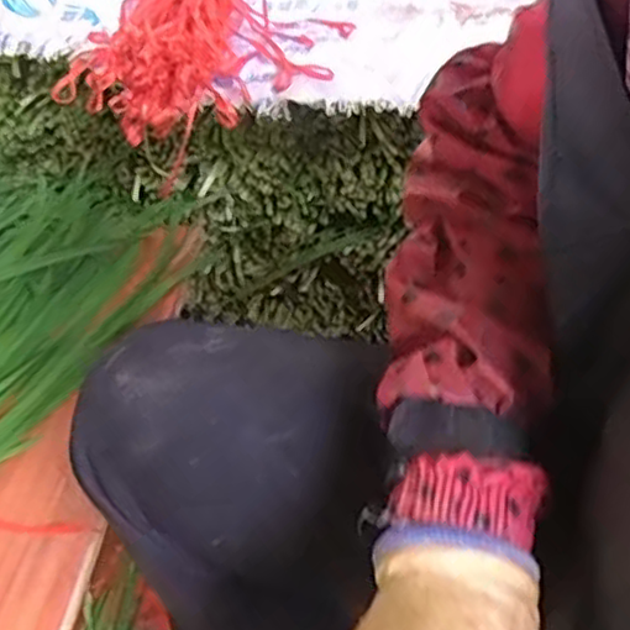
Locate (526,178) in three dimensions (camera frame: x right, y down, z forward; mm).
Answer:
(94, -60, 352)

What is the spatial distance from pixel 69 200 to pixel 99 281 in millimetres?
115

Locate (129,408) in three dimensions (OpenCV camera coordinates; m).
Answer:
(-0.097, 0.048, 0.425)

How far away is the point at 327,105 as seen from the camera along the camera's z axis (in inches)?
26.39

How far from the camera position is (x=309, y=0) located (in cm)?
81.1

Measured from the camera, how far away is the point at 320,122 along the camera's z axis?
0.752 m

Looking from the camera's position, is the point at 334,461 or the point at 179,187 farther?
the point at 179,187

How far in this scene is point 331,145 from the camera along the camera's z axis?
77.9cm

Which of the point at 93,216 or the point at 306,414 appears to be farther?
the point at 93,216

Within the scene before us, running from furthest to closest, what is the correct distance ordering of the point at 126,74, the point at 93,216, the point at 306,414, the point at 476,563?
the point at 93,216 → the point at 126,74 → the point at 306,414 → the point at 476,563

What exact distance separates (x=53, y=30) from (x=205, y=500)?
1.576 feet

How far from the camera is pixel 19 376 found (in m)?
0.613

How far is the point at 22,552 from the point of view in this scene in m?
0.531

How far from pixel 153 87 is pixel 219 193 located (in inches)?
7.15

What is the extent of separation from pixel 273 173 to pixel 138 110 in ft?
0.621

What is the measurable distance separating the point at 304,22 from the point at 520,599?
620 millimetres

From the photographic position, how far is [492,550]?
30.3 cm

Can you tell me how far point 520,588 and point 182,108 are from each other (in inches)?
19.59

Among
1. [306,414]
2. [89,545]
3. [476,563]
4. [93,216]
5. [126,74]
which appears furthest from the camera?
[93,216]

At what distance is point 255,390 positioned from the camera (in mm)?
425

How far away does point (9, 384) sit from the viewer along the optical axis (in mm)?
604

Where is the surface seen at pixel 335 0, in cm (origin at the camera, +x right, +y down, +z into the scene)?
(2.1, -32.5, 80.8)

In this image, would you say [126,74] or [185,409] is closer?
[185,409]
